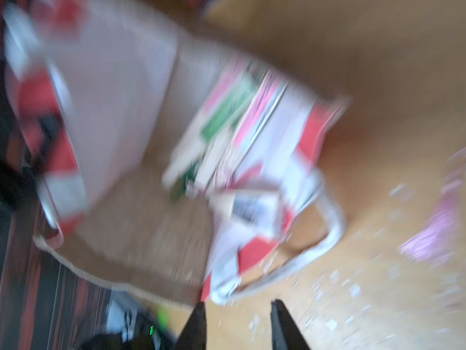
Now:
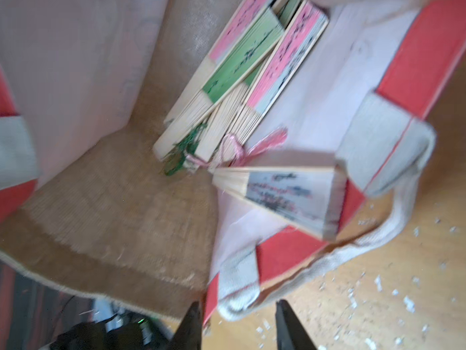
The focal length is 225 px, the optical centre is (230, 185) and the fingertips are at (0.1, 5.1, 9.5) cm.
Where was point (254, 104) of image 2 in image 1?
[237, 144]
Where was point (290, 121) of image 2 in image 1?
[264, 157]
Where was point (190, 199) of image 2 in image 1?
[191, 217]
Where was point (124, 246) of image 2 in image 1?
[141, 254]
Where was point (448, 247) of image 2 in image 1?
[377, 245]
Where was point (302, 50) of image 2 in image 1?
[268, 110]
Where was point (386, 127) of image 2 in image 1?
[300, 169]
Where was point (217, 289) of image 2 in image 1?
[212, 283]
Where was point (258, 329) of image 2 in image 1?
[250, 325]
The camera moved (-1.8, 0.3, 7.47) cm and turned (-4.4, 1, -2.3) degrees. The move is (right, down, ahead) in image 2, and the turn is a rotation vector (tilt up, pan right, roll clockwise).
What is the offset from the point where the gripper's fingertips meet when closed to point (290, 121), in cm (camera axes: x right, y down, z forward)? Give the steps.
Same point in image 1: (264, 157)
Lens distortion: small
Corrected for the turn = (264, 157) rotated by (4.4, -1, 2.3) degrees = (262, 141)
Disparity in x = 262 - 290 = -28 px
Pixels from centre = 262 - 230 = 32 px
Depth = (focal length · move right - pixels from centre · move ahead) / disparity = (225 · (-1.8) - 32 · 7.47) / (-28) = (-405 - 239.04) / (-28) = -644.04 / (-28) = 23.0 cm
Right of the camera ≈ 6.2 cm
Down from the camera ≈ -6.1 cm
Offset = (right, down, depth) - fingertips = (6.2, -6.1, 23.0) - (0.1, 5.1, 9.5) = (6.1, -11.2, 13.5) cm
Between the fingers? no
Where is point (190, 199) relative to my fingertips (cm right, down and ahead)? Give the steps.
Same point in image 1: (191, 217)
Lens distortion: small
Corrected for the turn = (191, 217) rotated by (4.4, -1, 2.3) degrees = (186, 198)
Disparity in x = 186 - 190 = -4 px, too small to triangulate
Depth ≈ 27.8 cm
Right of the camera = (x - centre x) · depth / focal length = (190 - 230) · 27.8 / 225 = -4.9 cm
Down from the camera = (y - centre y) · depth / focal length = (199 - 185) · 27.8 / 225 = 1.7 cm
Offset = (right, down, depth) - fingertips = (-4.9, 1.7, 27.8) - (0.1, 5.1, 9.5) = (-5.0, -3.4, 18.3) cm
Between the fingers? no
